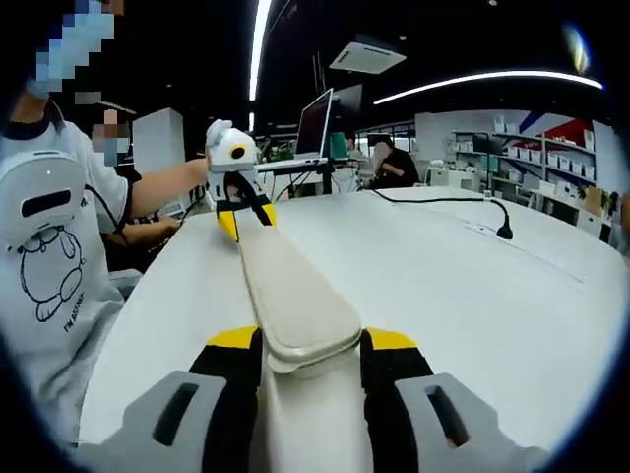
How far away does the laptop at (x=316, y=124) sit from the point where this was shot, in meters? 0.650 meters
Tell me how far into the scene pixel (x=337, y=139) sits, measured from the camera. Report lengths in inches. 66.7 inches
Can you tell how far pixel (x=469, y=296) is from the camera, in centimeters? 15.4 centimeters
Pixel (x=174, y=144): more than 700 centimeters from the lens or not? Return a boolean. false
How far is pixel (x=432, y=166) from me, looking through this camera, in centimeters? 310.8 centimeters
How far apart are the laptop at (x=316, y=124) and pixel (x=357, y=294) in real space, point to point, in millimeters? 641 millimeters
